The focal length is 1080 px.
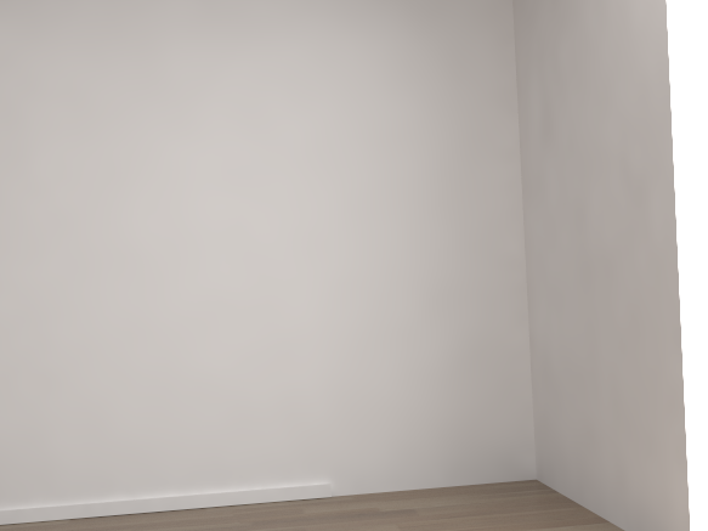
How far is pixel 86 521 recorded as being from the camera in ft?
15.6

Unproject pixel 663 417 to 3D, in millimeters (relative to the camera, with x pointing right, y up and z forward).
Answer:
(1059, -519, 3648)

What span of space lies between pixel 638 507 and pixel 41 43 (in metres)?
3.24

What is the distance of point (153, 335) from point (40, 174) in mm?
881

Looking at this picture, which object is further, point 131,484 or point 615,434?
point 131,484

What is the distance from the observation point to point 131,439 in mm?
4907

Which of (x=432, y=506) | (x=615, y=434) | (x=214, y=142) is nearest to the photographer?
(x=615, y=434)

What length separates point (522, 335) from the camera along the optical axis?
5159 mm

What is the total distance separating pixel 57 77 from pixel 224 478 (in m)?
1.97

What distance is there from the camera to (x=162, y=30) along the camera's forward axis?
497 centimetres

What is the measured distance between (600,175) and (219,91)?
1.84 m

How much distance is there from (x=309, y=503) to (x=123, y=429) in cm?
91

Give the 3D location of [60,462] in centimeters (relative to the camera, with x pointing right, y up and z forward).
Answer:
(-133, -89, 486)

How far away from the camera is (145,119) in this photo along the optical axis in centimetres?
495

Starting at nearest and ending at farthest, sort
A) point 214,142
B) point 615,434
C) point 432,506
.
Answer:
point 615,434
point 432,506
point 214,142

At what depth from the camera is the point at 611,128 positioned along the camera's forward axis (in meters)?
4.01

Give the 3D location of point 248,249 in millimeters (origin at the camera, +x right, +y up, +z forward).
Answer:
(-488, 72, 4996)

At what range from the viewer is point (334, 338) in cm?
504

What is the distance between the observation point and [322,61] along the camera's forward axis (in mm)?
5062

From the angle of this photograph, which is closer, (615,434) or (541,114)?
(615,434)

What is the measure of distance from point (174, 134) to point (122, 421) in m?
1.33

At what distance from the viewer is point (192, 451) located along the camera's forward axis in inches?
195

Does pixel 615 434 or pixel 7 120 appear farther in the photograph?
pixel 7 120
